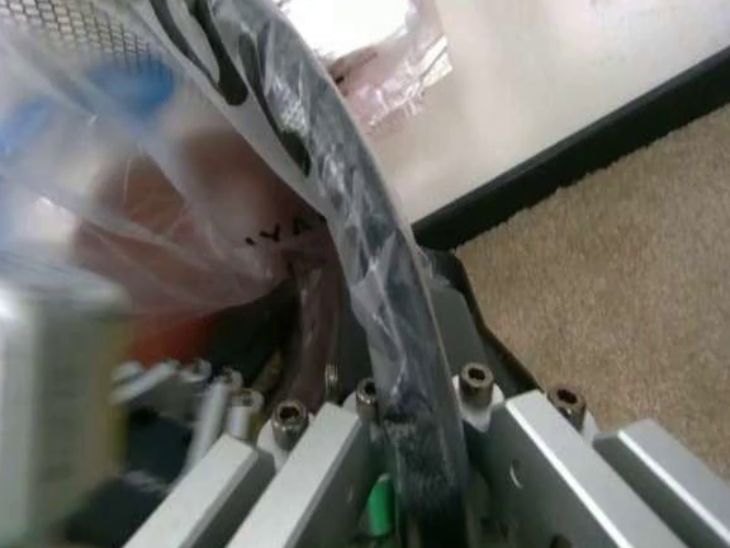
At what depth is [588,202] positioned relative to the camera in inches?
18.14

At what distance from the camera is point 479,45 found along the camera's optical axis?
14.99 inches

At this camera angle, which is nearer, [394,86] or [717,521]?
[717,521]

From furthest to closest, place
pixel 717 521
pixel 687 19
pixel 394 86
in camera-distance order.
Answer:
1. pixel 687 19
2. pixel 394 86
3. pixel 717 521

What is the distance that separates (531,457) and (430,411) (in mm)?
19

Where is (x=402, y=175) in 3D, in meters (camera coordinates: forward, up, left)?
(0.448, 0.079, -0.040)

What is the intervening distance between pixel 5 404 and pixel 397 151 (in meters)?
0.384

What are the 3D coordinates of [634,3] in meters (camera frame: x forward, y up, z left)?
(0.381, 0.183, -0.243)

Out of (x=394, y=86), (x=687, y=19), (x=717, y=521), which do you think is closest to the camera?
(x=717, y=521)

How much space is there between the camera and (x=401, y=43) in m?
0.299

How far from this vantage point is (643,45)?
1.335 feet

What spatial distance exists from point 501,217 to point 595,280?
0.370ft

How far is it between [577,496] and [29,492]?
0.108m

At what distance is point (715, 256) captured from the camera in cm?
38.9

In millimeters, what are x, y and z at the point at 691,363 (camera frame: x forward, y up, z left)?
(356, -57, -276)

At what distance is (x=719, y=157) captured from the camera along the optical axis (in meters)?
0.428

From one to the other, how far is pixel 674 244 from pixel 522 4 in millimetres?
227

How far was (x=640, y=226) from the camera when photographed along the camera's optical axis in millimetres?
428

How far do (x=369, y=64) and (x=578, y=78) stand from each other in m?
0.238

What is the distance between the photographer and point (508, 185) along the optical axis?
0.468 meters

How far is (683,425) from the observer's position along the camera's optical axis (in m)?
0.338

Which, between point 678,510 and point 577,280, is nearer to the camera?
point 678,510

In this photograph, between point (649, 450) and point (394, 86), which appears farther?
point (394, 86)
